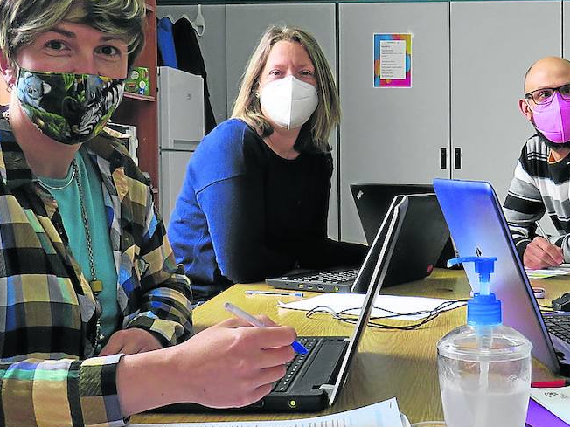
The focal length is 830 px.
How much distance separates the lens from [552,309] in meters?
1.44

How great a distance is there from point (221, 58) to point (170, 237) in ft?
7.39

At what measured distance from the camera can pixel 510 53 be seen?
13.6 feet

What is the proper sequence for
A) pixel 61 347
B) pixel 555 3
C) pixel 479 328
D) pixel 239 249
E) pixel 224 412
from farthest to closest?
pixel 555 3, pixel 239 249, pixel 61 347, pixel 224 412, pixel 479 328

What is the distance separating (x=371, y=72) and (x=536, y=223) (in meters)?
1.81

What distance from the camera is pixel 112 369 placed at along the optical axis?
32.5 inches

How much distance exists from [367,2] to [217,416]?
3.72 metres

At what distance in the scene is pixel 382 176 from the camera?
4307 millimetres

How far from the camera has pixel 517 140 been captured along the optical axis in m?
4.16

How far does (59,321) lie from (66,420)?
318mm

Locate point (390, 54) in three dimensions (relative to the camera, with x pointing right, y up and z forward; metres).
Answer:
(0.55, 0.83, 4.27)

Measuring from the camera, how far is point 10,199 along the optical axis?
42.2 inches

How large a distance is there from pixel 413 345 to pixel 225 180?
40.9 inches

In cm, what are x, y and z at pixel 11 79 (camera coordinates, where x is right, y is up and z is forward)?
(-37, 18, 120)

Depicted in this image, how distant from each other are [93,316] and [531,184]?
1856 mm

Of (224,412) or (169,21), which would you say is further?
(169,21)

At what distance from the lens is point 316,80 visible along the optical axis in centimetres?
245

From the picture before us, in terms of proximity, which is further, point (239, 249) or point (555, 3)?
point (555, 3)

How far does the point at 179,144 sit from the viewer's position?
4078 mm

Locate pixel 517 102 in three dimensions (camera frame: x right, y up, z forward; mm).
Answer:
(1188, 572, 4137)

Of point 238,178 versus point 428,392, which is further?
point 238,178

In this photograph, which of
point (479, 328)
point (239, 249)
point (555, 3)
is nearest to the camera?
point (479, 328)

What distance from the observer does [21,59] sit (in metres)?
1.19
